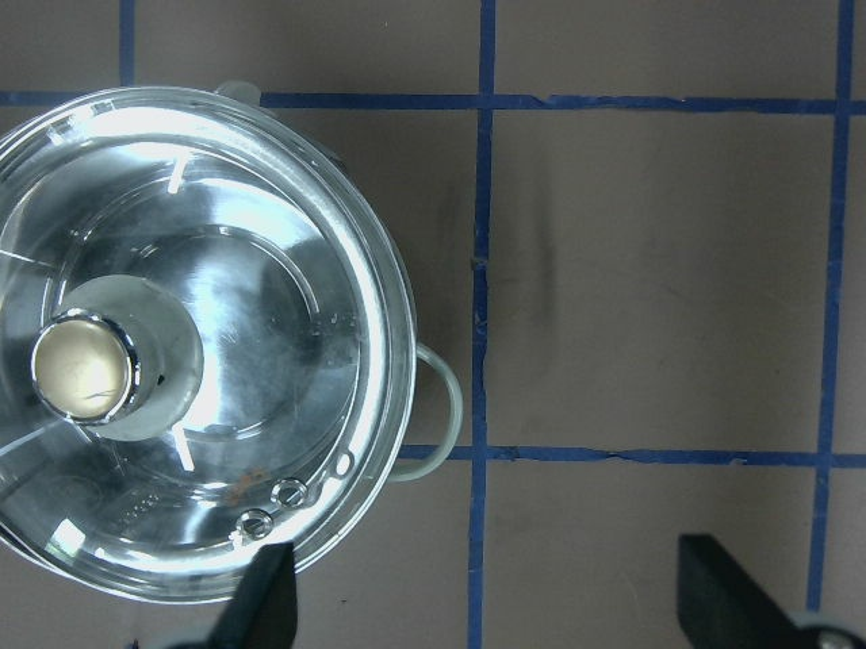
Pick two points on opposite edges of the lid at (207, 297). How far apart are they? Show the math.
True size ≈ 23.9 cm
Opposite edges: (207, 93), (207, 599)
Apparent size = 599 − 93 = 506 px
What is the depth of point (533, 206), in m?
0.418
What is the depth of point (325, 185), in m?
0.293
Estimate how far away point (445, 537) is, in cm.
43.5
